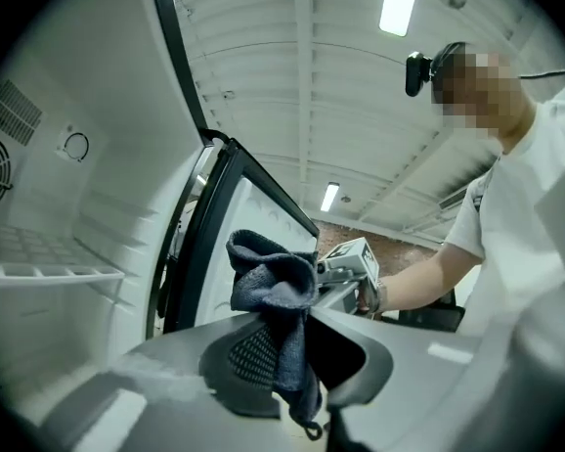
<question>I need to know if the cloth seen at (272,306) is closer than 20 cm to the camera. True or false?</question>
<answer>True.</answer>
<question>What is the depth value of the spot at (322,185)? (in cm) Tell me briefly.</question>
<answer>From the lens, the spot at (322,185) is about 311.0 cm away.</answer>
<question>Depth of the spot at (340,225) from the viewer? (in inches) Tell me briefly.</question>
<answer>The estimated depth of the spot at (340,225) from the camera is 151.0 in.</answer>
